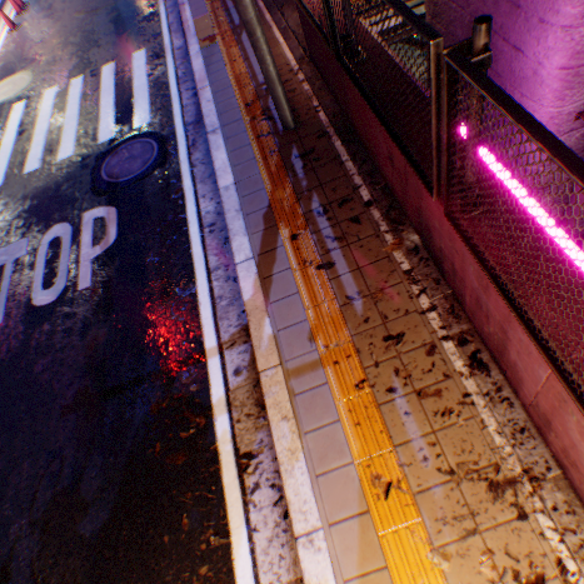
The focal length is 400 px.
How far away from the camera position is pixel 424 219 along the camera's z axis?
3560 mm

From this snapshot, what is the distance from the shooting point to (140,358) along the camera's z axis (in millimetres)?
4653

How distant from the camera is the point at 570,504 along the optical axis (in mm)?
2610

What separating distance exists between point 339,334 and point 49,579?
3290mm

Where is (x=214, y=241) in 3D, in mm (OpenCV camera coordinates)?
(-986, -658, 5239)

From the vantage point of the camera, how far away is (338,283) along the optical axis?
13.4 ft

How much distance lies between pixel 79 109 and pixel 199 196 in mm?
4729

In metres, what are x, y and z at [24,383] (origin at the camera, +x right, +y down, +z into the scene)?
(-3.13, 1.06, 4.99)

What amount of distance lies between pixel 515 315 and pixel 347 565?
2.10 metres

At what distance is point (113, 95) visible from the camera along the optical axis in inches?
329

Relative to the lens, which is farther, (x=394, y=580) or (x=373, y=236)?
(x=373, y=236)

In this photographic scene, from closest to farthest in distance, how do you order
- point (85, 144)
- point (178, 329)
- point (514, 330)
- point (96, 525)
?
1. point (514, 330)
2. point (96, 525)
3. point (178, 329)
4. point (85, 144)

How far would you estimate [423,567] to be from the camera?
273 cm

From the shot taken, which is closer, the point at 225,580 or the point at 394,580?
the point at 394,580

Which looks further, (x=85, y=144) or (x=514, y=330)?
(x=85, y=144)

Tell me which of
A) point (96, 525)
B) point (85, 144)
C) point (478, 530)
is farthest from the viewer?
point (85, 144)

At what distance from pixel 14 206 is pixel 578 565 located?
8.67 meters

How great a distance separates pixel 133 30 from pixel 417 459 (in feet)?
37.7

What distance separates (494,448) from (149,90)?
846 cm

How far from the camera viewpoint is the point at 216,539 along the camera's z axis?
11.3ft

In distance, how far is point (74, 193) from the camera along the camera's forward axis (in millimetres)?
6843

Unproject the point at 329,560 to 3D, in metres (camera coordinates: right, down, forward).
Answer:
(0.28, 1.92, 2.93)

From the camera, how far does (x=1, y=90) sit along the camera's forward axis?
1027 centimetres
